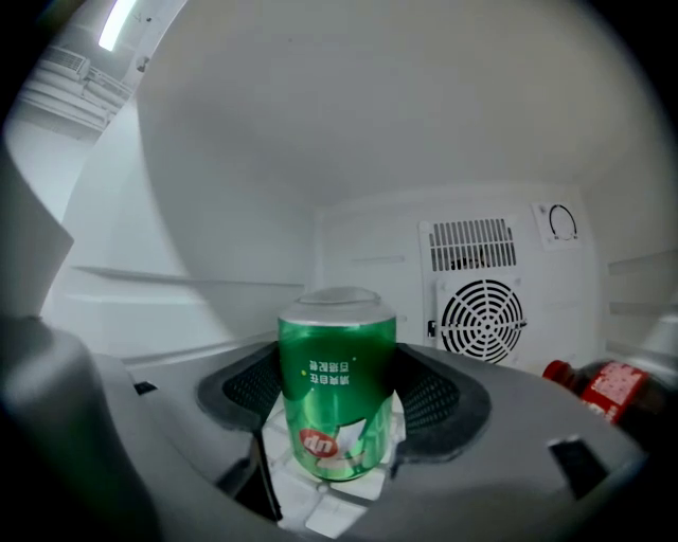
Find the distance between the round fan grille near column 482, row 319 and the green drink can near column 337, row 393.
[1] 25.3 centimeters [2] 7.0 centimeters [3] 13.3 centimeters
[3] 13.3 centimeters
Along the viewing direction, how far away is the green drink can near column 337, row 393?
[1] 4.1 centimeters [2] 9.1 centimeters [3] 6.1 centimeters
[3] 6.1 centimeters
Estimate how far from the lens the round fan grille near column 482, row 319 is.
[1] 20.5 centimeters [2] 10.8 centimeters [3] 74.4 centimeters [4] 39.0 centimeters
[2] 10.8 centimeters
what is distance of point column 339, row 154 to the camera
[1] 9.8 centimeters [2] 19.6 centimeters
[1] 9.8 centimeters
Camera-to-point column 232, row 223 range?
[1] 9.4 centimeters [2] 6.4 centimeters [3] 13.9 centimeters
[1] 9.4 centimeters
How far away from the viewer does point column 377, row 160 sit?
[1] 6.8 centimeters [2] 10.5 centimeters
[2] 10.5 centimeters
So is point column 215, row 220 further from the camera than 5.2 centimeters, would you say?
[1] No [2] Yes
[2] Yes
Find the distance between point column 257, row 281 and the camera.
[1] 7.2 centimeters [2] 11.2 centimeters
[2] 11.2 centimeters
